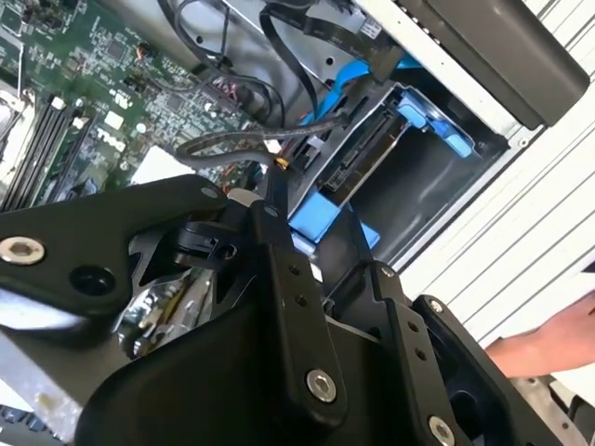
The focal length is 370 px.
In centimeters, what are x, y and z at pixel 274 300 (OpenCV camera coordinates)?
(-0.5, 1.7, 8.0)

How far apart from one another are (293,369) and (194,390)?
17 mm

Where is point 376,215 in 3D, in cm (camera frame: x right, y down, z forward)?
(6.1, -0.5, 27.7)

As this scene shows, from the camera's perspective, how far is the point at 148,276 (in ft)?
0.344

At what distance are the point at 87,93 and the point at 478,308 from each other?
46.9 cm

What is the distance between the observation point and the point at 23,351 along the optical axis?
6.1 cm

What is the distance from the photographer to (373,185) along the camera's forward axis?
1.009 feet

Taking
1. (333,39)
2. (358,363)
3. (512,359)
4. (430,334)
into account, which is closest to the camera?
(358,363)

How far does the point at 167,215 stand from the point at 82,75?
0.950ft

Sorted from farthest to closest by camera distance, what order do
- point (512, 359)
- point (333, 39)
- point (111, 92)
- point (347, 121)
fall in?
point (512, 359) → point (111, 92) → point (347, 121) → point (333, 39)

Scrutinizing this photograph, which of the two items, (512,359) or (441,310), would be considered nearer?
(441,310)

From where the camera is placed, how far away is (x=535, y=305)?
0.440 metres

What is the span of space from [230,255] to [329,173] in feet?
0.386

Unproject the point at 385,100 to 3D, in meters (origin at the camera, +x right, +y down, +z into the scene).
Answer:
(0.049, -0.066, 0.200)

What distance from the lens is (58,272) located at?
65mm

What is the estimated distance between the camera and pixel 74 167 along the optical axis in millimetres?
342

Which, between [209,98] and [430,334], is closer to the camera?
[430,334]

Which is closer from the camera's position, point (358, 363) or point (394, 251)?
point (358, 363)

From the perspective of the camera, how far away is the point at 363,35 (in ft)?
0.645

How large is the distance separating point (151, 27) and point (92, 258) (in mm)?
301

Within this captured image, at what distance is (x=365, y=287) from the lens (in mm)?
117

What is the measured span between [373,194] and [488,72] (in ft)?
0.451

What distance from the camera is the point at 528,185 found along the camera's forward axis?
0.367 m
